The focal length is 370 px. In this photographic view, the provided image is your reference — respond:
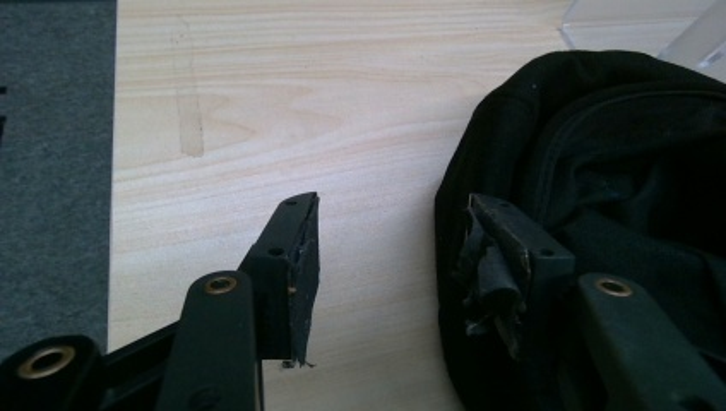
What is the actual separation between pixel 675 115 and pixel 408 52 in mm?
130

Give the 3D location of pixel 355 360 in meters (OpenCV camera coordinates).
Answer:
(-0.003, 0.057, 0.137)

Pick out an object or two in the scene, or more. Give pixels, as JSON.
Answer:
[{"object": "hat", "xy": [617, 146]}]

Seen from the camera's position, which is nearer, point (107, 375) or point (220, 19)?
point (107, 375)

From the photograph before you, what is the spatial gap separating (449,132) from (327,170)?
0.219ft

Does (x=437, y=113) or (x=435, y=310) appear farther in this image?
(x=437, y=113)

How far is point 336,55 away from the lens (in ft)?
0.663

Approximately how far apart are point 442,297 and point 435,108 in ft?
0.328

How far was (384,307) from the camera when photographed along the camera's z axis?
14.8 cm

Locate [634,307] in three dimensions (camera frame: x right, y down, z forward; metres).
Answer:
(0.047, 0.018, 0.064)

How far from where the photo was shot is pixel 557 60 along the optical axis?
16.3 cm

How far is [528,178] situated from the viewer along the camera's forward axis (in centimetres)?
13.5

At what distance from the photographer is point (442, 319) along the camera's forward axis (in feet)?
0.478

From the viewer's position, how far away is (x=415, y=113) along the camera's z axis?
0.192m

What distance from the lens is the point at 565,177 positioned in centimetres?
14.9

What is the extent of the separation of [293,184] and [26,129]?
840 millimetres

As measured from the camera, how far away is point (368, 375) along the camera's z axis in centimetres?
13.6

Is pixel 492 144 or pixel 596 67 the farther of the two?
pixel 596 67
